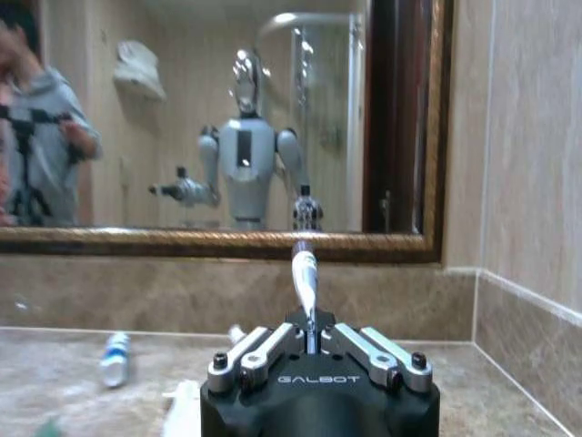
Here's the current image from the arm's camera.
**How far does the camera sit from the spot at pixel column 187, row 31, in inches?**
91.1 in

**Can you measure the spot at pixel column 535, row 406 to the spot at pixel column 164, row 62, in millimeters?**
2603 mm

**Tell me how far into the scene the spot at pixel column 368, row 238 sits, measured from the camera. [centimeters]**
62.6 cm

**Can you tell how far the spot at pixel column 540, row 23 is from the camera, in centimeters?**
48.5 cm

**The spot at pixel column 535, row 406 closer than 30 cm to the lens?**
No

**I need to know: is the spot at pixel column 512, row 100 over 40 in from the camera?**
No

